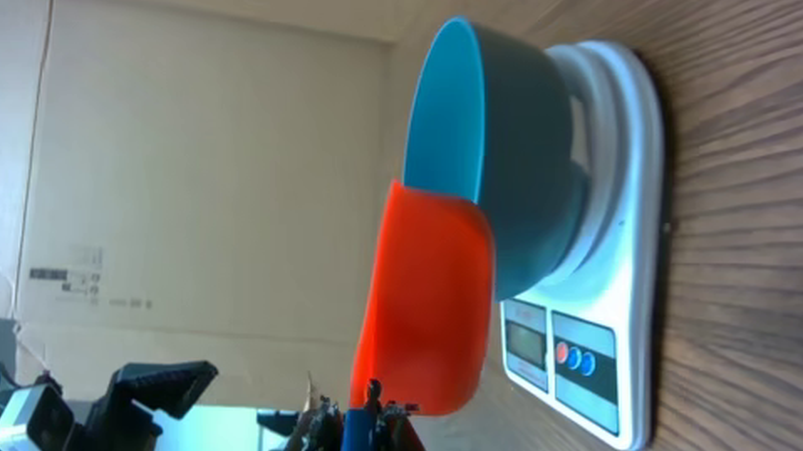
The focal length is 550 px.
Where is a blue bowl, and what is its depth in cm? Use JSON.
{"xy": [490, 128], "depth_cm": 23.6}
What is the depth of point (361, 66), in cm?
107.4
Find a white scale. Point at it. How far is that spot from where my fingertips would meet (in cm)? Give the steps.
Where the fingertips would meet: at (371, 440), depth ≈ 9.5 cm
White scale: at (575, 324), depth ≈ 30.5 cm
Ahead = object depth − fingertip depth = 30.5 − 9.5 = 21.0 cm
Right of the fingertips ≈ 11.4 cm
Down from the fingertips ≈ 1.2 cm
Distance = √(ahead² + right² + down²) = √(21.0² + 11.4² + 1.2²) = 23.9 cm
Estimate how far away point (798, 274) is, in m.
0.199
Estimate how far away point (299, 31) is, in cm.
104.8
